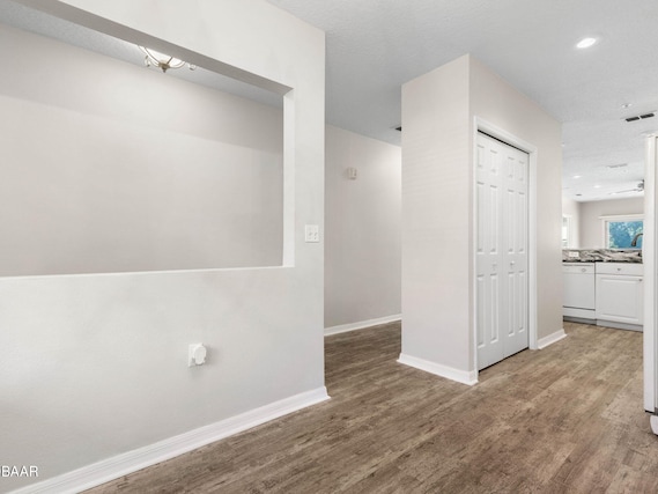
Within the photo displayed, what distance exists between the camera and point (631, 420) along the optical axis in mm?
2155

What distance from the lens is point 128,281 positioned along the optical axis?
1.60 m

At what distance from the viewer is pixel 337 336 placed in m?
4.08

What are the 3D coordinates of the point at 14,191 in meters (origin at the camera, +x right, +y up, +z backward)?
(-2.28, 0.40, -2.24)

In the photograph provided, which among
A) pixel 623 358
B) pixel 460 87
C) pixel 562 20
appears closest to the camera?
pixel 562 20

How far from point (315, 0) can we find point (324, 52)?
341 mm

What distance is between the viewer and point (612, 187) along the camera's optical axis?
8.89 meters

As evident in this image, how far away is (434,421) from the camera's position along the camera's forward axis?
2.11 metres

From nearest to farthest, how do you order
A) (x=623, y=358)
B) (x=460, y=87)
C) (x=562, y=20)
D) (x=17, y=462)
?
(x=17, y=462) < (x=562, y=20) < (x=460, y=87) < (x=623, y=358)

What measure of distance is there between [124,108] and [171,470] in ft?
9.06

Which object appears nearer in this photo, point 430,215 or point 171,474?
point 171,474

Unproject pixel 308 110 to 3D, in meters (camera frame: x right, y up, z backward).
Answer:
(-0.15, 0.97, -2.29)

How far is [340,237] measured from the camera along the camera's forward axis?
14.1 ft

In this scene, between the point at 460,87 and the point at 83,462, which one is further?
the point at 460,87

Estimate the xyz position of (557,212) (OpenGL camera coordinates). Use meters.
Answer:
(2.77, 0.42, -4.06)

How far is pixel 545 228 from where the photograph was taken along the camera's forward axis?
12.5ft

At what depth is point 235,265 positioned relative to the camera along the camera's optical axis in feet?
11.1

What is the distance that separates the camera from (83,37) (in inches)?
94.1

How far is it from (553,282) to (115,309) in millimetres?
4469

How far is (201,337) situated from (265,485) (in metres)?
0.80

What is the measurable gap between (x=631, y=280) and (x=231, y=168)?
522 cm

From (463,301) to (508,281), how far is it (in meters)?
0.91
